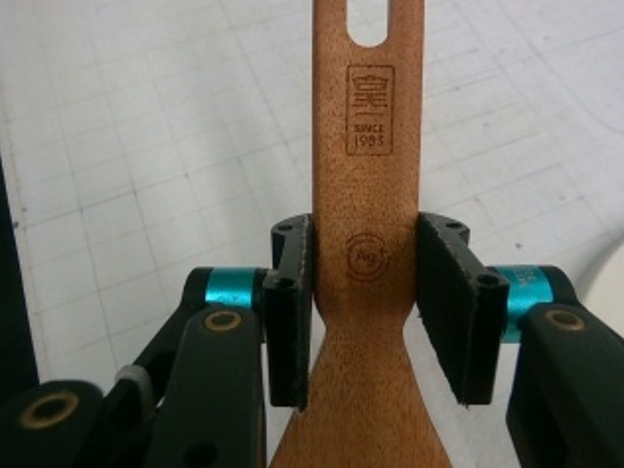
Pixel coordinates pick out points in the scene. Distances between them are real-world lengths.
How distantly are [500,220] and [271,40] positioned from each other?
0.148m

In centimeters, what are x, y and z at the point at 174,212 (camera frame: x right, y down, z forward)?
(-5.9, -0.9, 18.7)

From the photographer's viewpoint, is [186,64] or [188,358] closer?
[188,358]

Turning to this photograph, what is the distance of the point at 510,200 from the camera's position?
0.192 meters

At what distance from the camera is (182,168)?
196 millimetres

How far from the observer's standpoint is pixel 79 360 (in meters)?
0.164

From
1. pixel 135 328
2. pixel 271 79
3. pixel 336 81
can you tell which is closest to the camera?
pixel 336 81

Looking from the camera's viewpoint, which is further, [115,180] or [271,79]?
[271,79]

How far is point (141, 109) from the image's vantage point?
0.683 feet

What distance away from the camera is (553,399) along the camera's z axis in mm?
57

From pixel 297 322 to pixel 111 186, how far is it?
151 millimetres

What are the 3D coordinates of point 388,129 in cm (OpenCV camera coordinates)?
(1.6, -2.2, 8.8)

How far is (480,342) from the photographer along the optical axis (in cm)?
7.1

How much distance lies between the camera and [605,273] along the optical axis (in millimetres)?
169

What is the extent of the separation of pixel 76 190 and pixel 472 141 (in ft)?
0.604

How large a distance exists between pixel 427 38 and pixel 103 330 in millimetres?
214

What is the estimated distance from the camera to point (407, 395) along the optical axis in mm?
89

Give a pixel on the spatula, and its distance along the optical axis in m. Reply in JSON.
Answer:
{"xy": [368, 147], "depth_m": 0.089}
